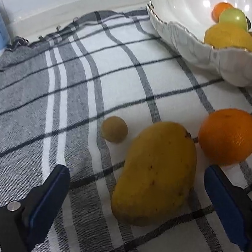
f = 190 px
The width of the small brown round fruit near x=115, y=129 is 23 millimetres.
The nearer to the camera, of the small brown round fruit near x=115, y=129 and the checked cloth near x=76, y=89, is the small brown round fruit.
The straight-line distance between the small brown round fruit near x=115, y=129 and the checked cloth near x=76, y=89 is 89 millimetres.
